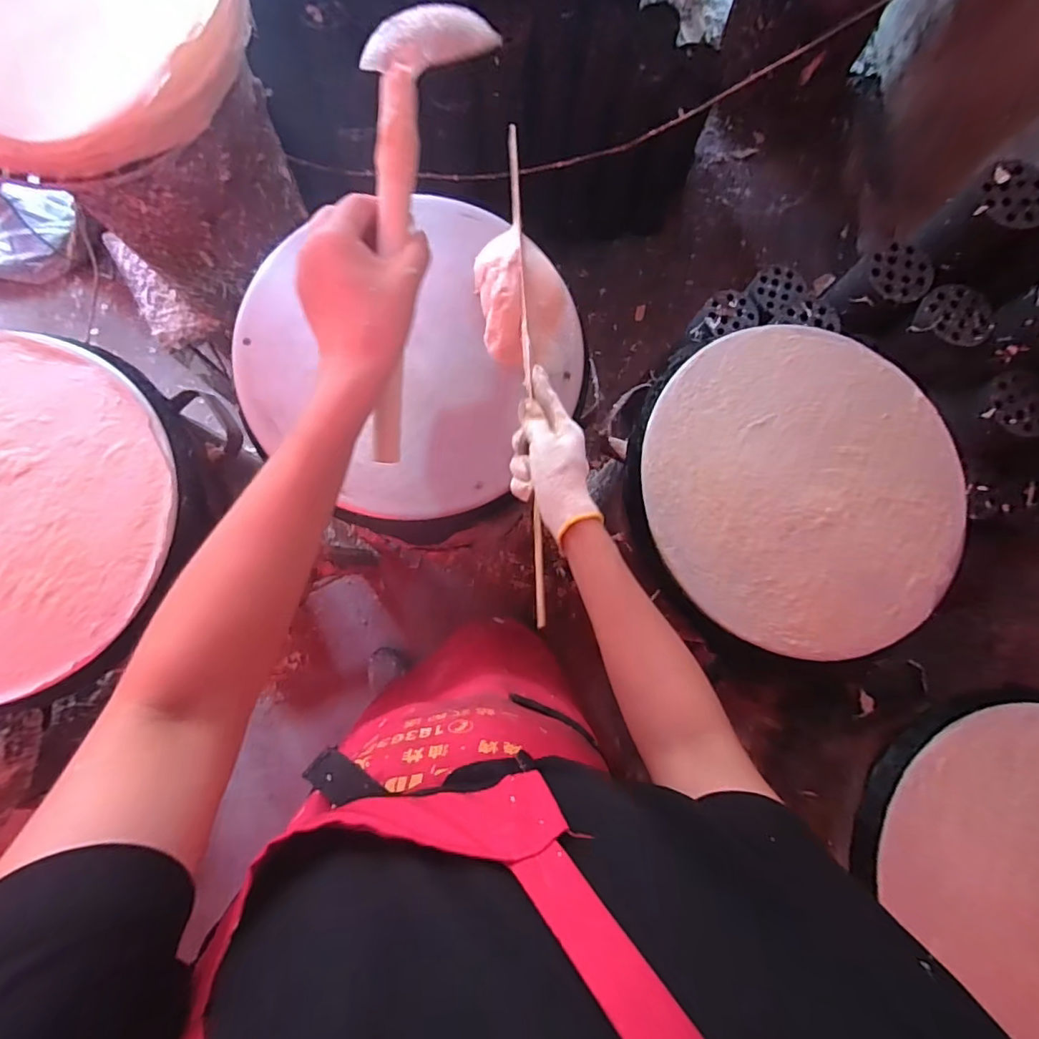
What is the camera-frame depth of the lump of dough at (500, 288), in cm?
56.7
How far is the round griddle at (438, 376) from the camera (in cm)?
57.5
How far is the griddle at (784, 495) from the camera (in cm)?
58.7
